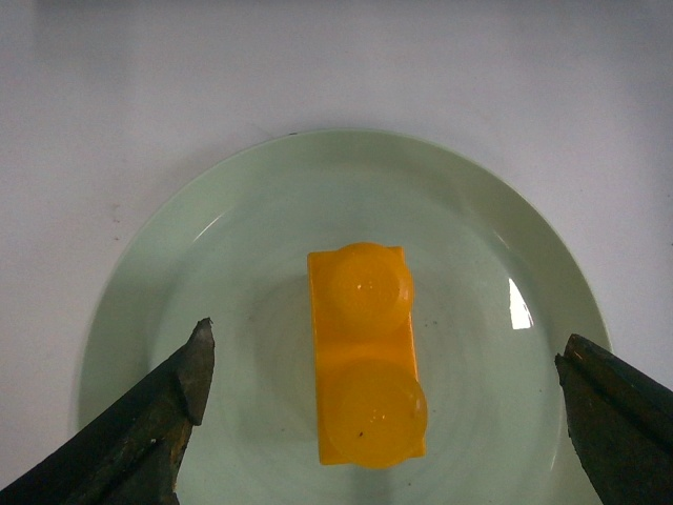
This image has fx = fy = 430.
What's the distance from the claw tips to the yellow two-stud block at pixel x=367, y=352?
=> 0.005m
